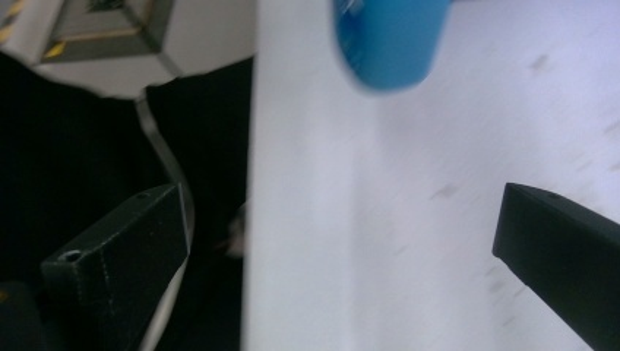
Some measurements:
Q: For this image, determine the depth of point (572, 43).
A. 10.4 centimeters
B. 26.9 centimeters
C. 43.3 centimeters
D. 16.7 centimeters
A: B
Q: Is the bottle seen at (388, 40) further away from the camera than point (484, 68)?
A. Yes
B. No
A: B
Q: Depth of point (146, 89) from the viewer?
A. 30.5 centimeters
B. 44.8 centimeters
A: B
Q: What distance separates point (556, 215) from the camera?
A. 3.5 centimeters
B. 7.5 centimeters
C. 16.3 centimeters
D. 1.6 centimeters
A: B
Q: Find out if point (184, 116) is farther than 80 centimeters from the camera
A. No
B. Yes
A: A
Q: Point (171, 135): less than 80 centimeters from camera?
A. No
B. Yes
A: B
